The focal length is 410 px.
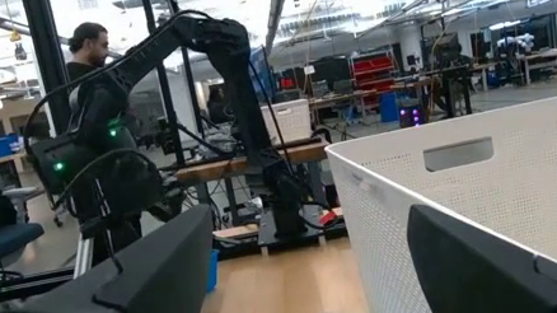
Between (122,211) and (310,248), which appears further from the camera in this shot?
(310,248)

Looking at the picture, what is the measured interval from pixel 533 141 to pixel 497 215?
3.45 inches

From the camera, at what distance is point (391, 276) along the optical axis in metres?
0.292

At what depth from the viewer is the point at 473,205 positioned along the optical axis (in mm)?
450

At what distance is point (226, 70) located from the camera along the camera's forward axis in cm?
72.4

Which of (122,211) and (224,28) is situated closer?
(122,211)

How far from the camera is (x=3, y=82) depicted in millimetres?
4806

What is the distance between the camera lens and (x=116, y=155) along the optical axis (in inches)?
21.96

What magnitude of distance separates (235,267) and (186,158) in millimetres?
1780

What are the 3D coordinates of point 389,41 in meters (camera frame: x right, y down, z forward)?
(1.510, -1.563, 5.604)

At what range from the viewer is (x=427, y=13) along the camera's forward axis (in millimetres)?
5530

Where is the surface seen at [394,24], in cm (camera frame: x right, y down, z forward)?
(156.1, -176.6, 553.3)

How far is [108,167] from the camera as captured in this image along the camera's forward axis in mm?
555

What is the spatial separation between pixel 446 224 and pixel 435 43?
18.981 ft

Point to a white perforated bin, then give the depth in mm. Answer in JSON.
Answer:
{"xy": [534, 194], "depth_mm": 449}

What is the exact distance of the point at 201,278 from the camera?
0.094 m

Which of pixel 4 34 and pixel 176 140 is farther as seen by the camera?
pixel 4 34

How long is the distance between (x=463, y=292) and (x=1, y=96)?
5804 millimetres
